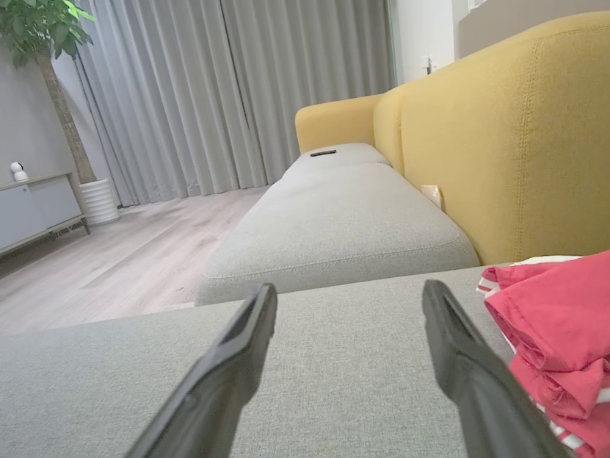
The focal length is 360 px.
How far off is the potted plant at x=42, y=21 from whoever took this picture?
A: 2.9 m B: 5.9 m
A
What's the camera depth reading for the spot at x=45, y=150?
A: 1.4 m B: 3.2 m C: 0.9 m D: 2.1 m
B
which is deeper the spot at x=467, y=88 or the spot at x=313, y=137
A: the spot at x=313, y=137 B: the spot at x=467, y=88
A
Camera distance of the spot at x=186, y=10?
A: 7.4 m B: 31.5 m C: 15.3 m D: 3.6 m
D
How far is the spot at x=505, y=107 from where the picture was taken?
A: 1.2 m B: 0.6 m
B
